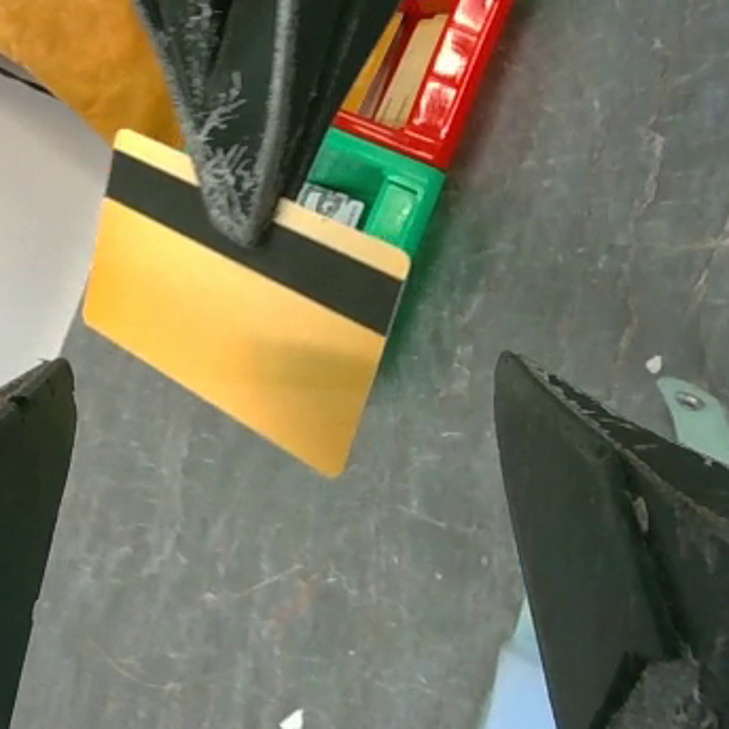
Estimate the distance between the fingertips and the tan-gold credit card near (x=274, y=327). ~37 millimeters
